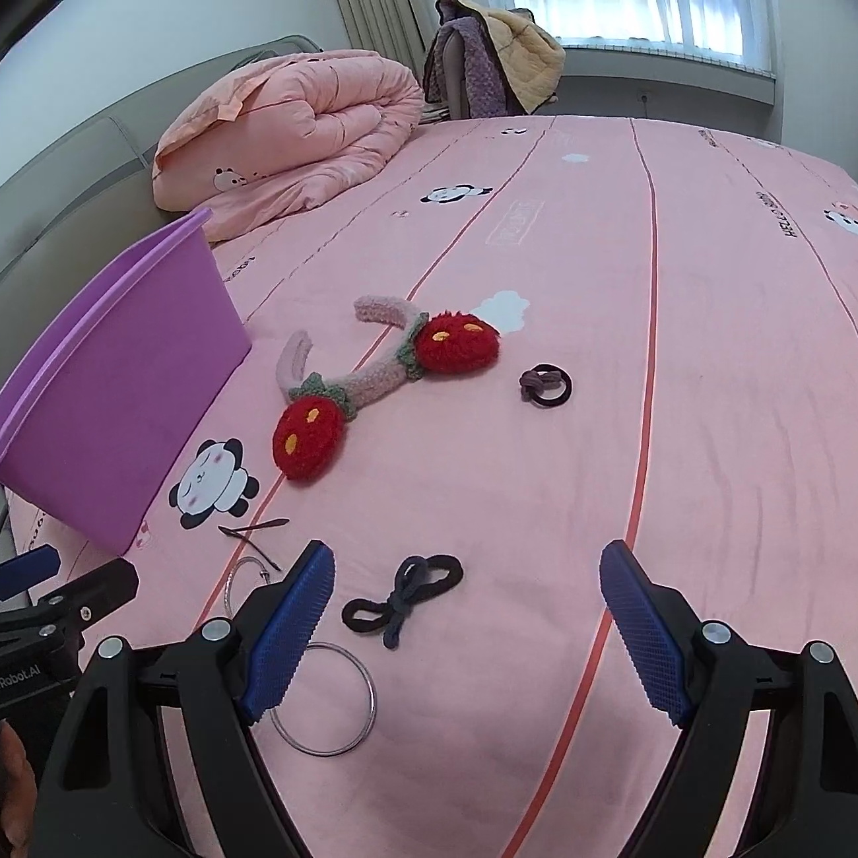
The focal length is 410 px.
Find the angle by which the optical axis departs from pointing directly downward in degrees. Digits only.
42
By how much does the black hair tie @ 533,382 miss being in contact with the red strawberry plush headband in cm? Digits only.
3
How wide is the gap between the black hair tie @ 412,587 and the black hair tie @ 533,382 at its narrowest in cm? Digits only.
13
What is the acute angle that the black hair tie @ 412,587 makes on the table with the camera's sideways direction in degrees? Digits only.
30
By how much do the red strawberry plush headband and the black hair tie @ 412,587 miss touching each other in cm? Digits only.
10
